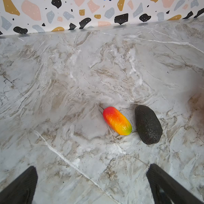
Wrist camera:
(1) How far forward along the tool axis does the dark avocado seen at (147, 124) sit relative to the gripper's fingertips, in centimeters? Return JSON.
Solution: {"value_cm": 15.0}
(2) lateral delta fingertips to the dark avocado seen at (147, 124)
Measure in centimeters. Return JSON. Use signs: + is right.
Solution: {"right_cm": 12.8}
